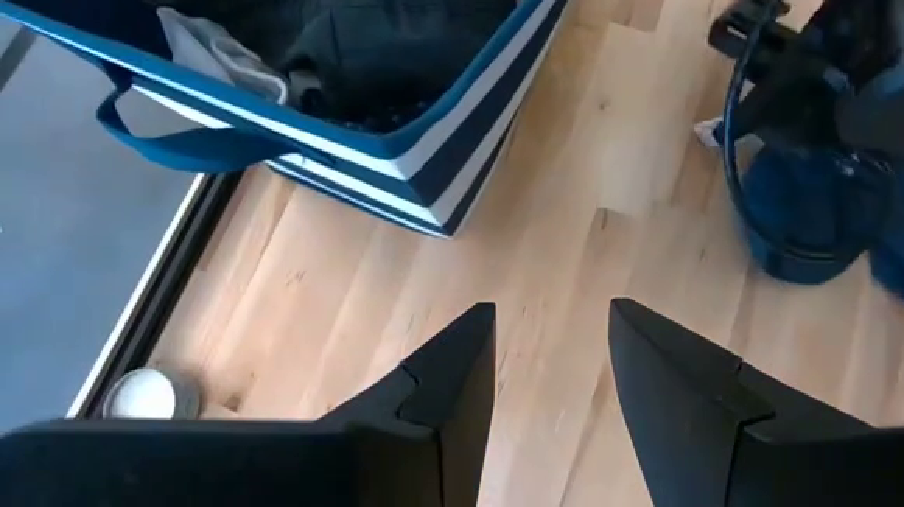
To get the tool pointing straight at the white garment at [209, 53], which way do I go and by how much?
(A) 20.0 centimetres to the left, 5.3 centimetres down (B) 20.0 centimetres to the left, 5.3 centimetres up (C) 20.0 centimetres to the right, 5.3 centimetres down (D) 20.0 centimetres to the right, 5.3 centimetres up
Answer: (B)
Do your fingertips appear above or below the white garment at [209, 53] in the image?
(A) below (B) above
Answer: (A)
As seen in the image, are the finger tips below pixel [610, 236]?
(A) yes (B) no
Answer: (A)
